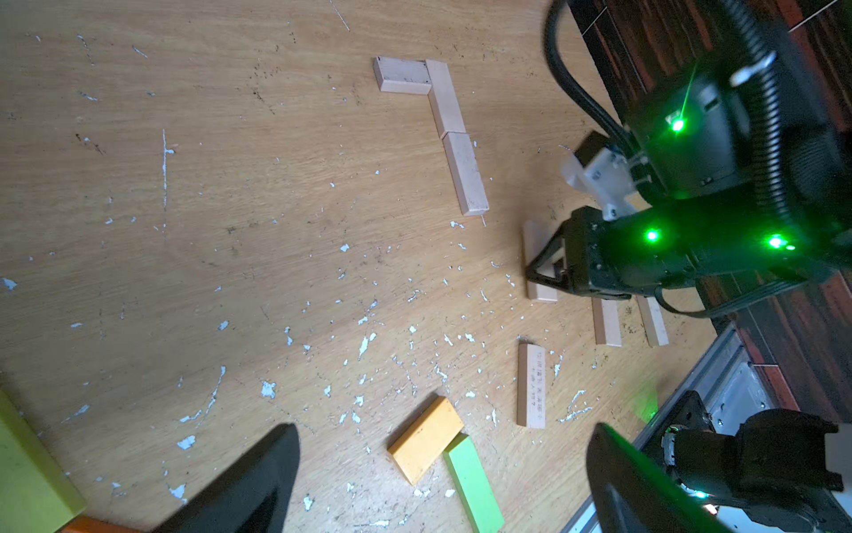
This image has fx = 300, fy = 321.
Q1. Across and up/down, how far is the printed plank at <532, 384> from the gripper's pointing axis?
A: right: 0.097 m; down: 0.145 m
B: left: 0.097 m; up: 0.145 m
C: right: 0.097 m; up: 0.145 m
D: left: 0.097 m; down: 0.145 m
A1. A

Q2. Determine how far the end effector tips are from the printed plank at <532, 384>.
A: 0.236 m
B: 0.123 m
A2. A

